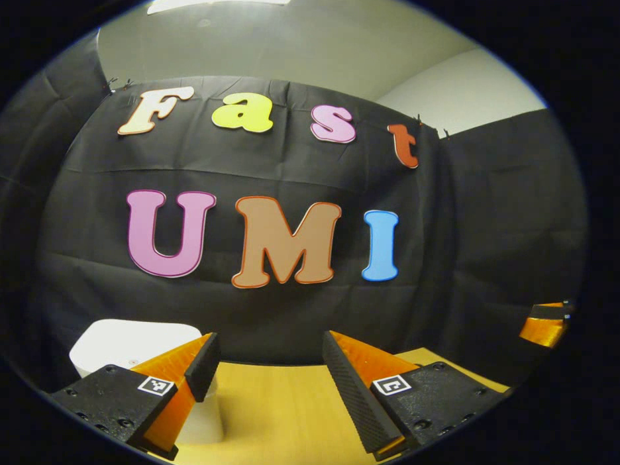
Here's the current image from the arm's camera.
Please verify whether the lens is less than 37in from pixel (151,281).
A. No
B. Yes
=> B. Yes
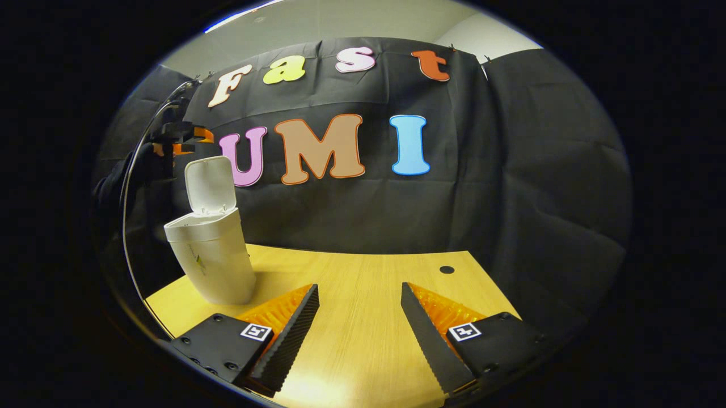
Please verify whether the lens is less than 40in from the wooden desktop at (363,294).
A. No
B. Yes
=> B. Yes
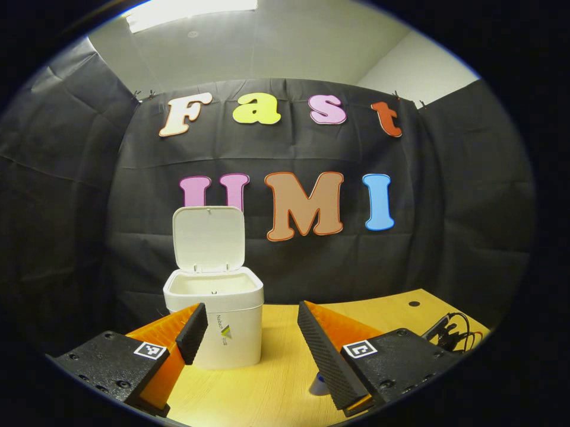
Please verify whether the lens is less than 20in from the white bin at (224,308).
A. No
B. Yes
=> B. Yes
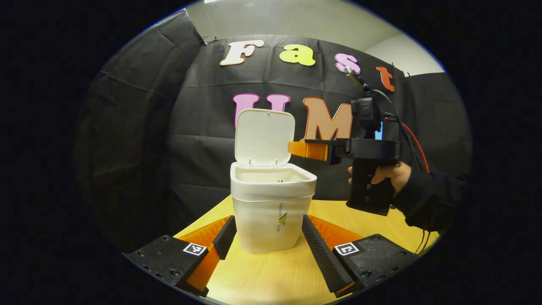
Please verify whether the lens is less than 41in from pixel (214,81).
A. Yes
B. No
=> A. Yes
